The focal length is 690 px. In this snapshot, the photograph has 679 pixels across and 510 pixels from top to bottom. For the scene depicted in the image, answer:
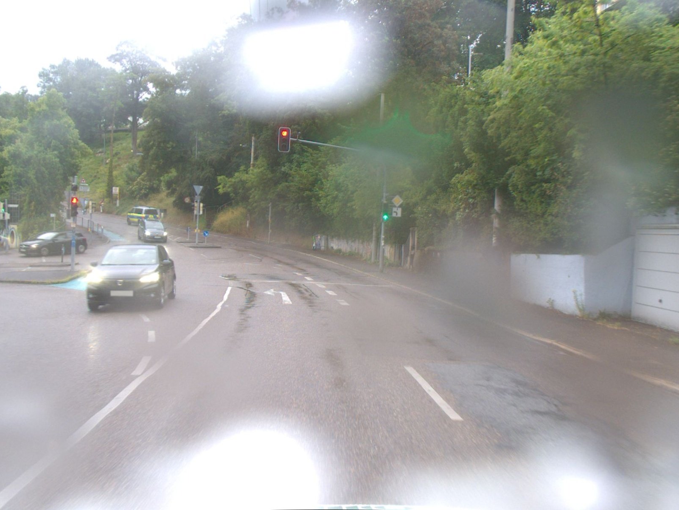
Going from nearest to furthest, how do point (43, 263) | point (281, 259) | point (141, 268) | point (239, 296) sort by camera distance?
point (141, 268)
point (239, 296)
point (43, 263)
point (281, 259)

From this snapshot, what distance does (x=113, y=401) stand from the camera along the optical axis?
706 centimetres

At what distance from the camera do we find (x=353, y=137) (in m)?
53.2

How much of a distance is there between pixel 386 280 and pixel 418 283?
1901 mm

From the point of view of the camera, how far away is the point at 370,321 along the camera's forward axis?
15490 millimetres

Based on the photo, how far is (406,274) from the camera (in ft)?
110

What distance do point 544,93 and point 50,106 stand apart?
50.1m

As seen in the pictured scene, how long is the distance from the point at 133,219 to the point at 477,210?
54.7m

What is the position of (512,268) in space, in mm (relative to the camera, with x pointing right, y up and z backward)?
(5485, -409, -21825)

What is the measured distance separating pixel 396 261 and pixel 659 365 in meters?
26.4

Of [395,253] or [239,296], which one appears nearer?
[239,296]

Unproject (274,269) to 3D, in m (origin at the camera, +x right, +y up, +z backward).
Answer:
(-3.39, -0.72, -35.58)

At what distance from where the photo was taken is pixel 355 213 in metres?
43.9

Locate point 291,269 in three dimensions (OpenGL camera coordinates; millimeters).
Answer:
(-2513, -728, -36039)

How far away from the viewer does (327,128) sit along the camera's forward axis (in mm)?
53764

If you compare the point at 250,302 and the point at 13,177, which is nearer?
the point at 250,302

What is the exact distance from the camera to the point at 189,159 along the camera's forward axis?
246 ft

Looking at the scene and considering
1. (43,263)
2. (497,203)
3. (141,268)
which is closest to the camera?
(141,268)

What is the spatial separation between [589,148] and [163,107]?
62175 mm

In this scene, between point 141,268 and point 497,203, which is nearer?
point 141,268

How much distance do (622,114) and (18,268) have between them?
31003 mm

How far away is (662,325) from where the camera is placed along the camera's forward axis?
15.5m

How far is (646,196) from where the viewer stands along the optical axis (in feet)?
46.3
